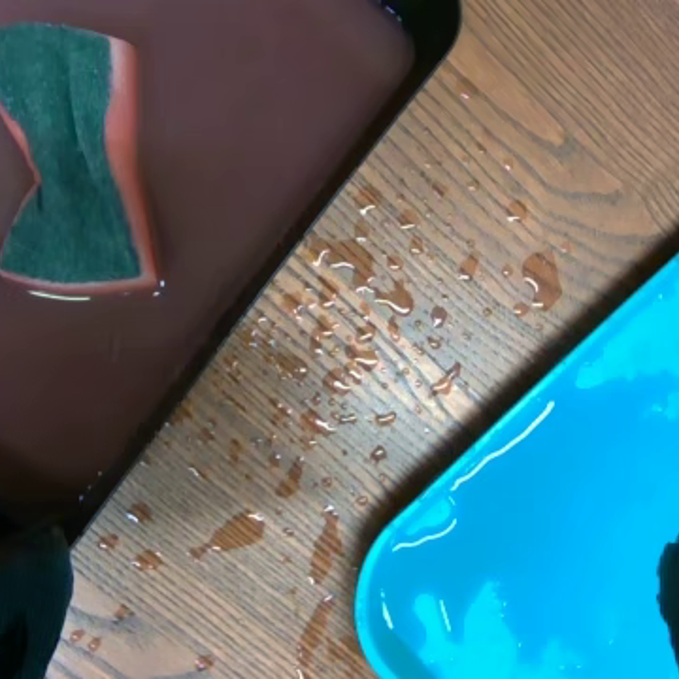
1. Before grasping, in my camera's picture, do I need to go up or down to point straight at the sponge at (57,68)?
up
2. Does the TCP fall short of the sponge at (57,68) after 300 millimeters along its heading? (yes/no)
No
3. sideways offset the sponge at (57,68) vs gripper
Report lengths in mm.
106 to the left
